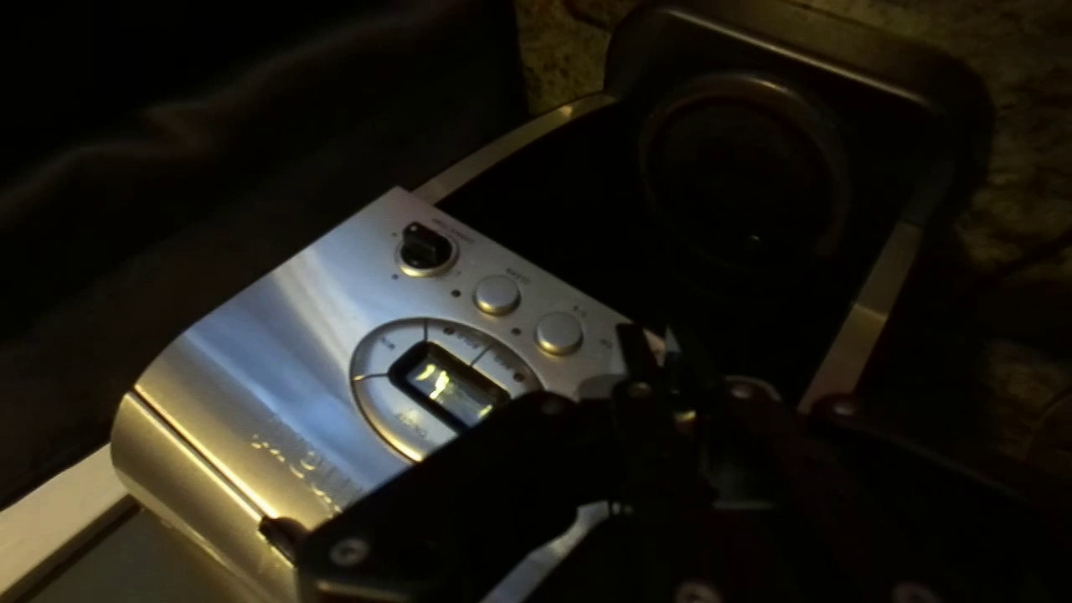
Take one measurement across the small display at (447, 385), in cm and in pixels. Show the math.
Real size ≈ 1.7 cm
Edge pixels: (431, 409), (463, 363)
Apparent size = √((463 - 431)² + (409 - 363)²) = 56 px
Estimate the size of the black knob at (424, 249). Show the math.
Real size ≈ 1.7 cm
Edge pixels: (403, 239), (447, 261)
Apparent size = √((447 - 403)² + (261 - 239)²) = 49 px
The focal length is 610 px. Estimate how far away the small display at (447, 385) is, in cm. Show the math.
Distance from the camera = focal length × real size / apparent size = 610 × 1.7 / 56 = 18.5 cm
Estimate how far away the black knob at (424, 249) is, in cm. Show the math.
Distance from the camera = focal length × real size / apparent size = 610 × 1.7 / 49 = 21.2 cm
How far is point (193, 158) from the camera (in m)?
0.37
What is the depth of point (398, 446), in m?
0.17
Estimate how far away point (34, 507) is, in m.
0.34
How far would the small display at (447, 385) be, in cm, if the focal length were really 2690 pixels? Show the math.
Distance from the camera = focal length × real size / apparent size = 2690 × 1.7 / 56 = 81.7 cm
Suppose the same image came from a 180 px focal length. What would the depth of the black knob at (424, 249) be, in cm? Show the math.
Distance from the camera = focal length × real size / apparent size = 180 × 1.7 / 49 = 6.2 cm
